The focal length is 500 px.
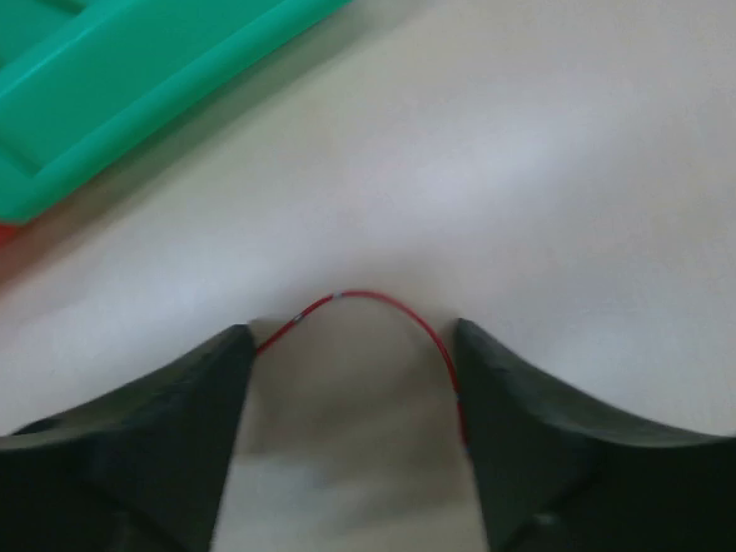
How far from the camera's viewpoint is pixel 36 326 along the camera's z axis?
153 mm

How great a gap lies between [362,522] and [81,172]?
128 mm

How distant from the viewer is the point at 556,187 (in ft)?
0.477

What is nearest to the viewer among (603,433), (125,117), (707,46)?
(603,433)

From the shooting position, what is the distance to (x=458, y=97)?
0.144 meters

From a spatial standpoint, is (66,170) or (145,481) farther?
(66,170)

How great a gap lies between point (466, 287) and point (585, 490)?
91mm

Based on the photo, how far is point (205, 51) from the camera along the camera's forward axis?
0.115 m

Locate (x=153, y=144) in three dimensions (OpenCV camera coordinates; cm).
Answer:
(-6.5, -4.0, 14.8)

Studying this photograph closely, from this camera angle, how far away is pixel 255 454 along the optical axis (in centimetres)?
15.4

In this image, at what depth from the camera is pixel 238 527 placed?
0.510 ft

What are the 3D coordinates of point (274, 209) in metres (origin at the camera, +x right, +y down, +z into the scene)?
(-0.028, -0.020, 0.149)

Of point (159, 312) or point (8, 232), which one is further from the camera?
point (159, 312)

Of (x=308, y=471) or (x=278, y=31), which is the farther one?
(x=308, y=471)

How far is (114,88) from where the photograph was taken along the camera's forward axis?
11.2 centimetres

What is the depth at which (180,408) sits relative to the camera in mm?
94

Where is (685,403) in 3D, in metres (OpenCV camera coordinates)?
(0.096, 0.039, 0.148)

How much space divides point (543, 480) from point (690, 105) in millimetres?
125

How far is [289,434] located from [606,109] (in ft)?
0.447

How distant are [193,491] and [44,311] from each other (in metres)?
0.090

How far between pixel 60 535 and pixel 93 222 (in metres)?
0.112

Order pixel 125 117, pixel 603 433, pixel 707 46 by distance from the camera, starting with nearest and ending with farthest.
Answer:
pixel 603 433 < pixel 125 117 < pixel 707 46

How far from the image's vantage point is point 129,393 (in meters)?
0.092
